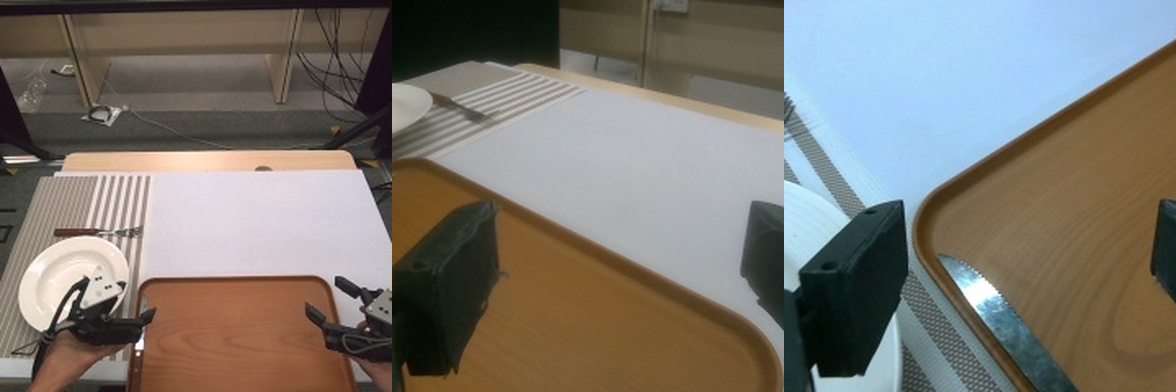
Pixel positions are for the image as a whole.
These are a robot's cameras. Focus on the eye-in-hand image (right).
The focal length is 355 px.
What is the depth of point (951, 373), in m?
0.159
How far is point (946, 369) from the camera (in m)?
0.160
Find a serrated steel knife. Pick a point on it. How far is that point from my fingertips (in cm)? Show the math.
Where the fingertips would meet: pixel (1034, 216), depth ≈ 11.2 cm
Serrated steel knife: pixel (1003, 325), depth ≈ 16.5 cm
Ahead = object depth − fingertip depth = 16.5 − 11.2 = 5.3 cm
Right of the fingertips ≈ -0.9 cm
Down from the fingertips ≈ 5.4 cm
Total distance = √(ahead² + right² + down²) = √(5.3² + (-0.9)² + 5.4²) = 7.6 cm
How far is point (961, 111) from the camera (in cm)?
25.3
